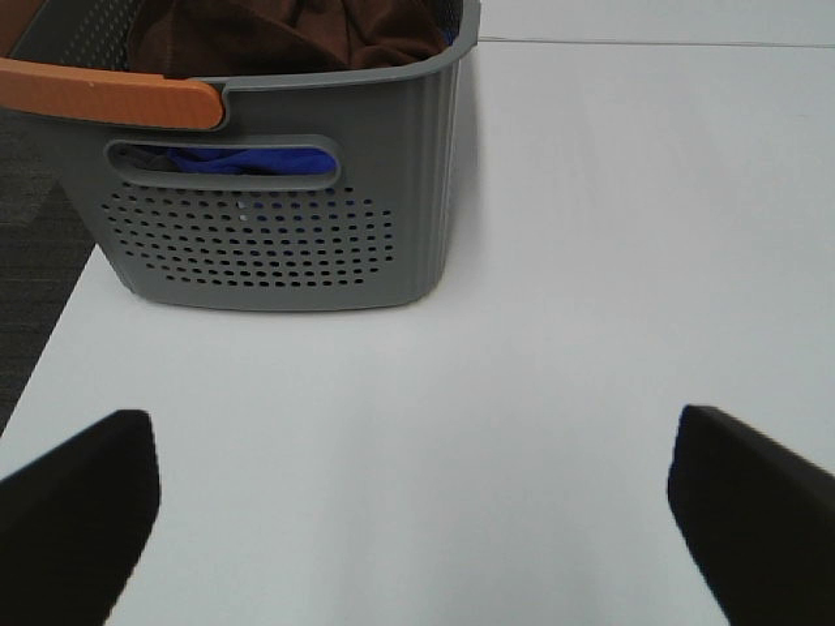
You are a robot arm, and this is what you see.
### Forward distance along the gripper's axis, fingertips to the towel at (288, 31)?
About 37.1 centimeters along the axis.

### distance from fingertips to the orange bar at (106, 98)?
Roughly 26.1 centimeters.

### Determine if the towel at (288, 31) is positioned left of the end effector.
yep

